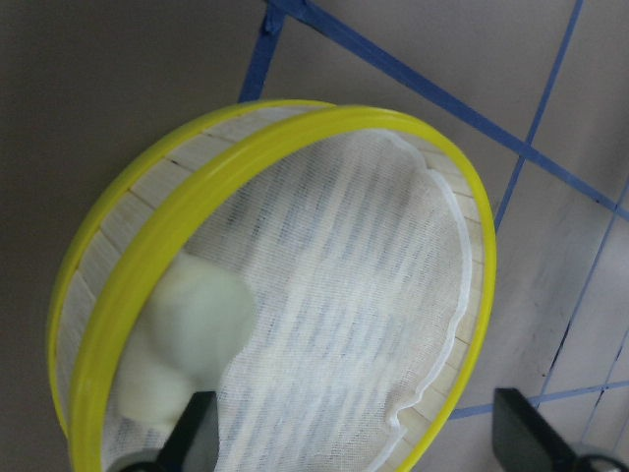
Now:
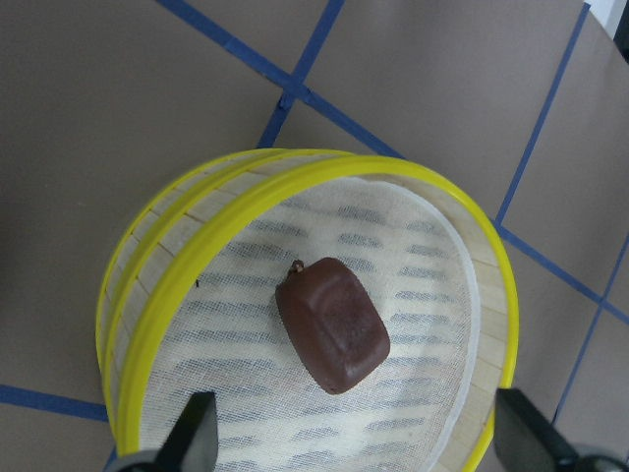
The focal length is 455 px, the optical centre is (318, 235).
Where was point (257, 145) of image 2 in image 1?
[240, 97]
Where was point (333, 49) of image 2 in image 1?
out of view
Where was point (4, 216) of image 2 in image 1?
out of view
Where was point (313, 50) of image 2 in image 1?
out of view
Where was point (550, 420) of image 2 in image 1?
[562, 335]
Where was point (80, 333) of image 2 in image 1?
[37, 405]
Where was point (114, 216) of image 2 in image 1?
[46, 242]
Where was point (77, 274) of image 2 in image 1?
[10, 335]
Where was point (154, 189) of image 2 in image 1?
[99, 190]
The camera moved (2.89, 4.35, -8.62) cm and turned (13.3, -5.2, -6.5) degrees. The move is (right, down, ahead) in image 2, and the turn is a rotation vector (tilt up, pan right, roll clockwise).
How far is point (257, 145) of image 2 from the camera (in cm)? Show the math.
Match in image 1: (240, 97)
Lens distortion: small
With the camera's turn undone = (240, 97) rotated by (-13.3, 5.2, 6.5) degrees = (294, 202)
Parallax in y = 202 - 145 = 57 px
Pixels from centre = 202 - 235 = -33 px
Depth = (focal length · move down - pixels from centre · move ahead) / parallax = (455 · 4.35 - (-33) · (-8.62)) / 57 = (1979.25 - 284.46) / 57 = 1694.79 / 57 = 29.7 cm
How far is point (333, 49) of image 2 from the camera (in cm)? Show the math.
Match in image 1: out of view, so can't triangulate
Depth ≈ 31.5 cm
